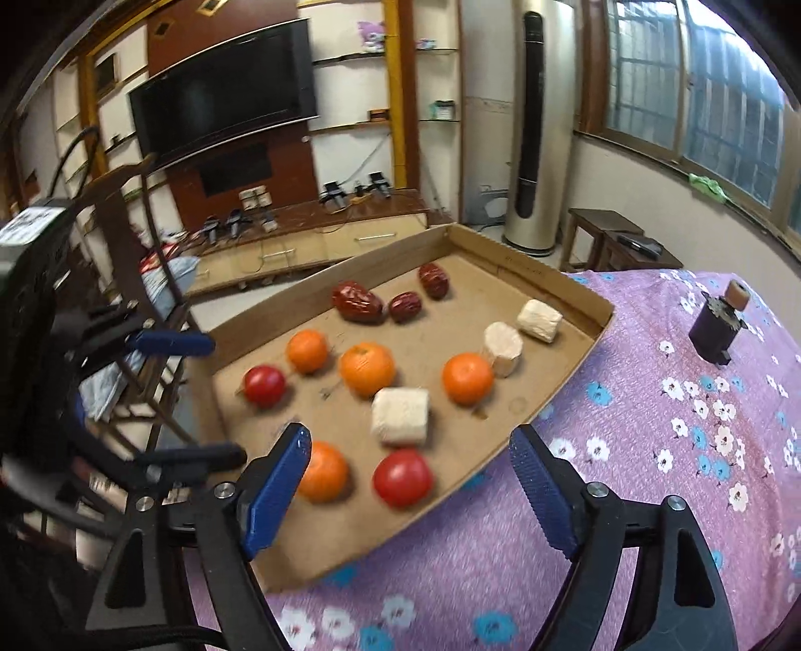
Would the part of the purple flowered cloth at <652, 421> be in the half of this photo touching the neighbouring image if the neighbour went on the left?
Answer:
No
Would pulling the purple flowered cloth at <652, 421> to the left bring it closer to the centre of the photo?
Answer:
Yes
